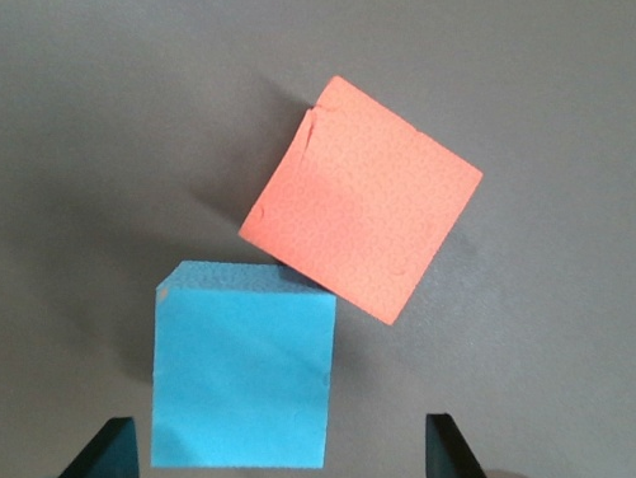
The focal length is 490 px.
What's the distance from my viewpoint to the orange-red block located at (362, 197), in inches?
6.2 inches

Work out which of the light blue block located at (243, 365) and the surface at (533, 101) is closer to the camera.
the light blue block located at (243, 365)

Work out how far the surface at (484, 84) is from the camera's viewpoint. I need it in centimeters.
22.1 centimeters

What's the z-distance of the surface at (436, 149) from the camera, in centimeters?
15.9 centimeters

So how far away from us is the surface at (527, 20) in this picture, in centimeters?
22.0 centimeters

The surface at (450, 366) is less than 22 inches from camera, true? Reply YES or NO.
YES

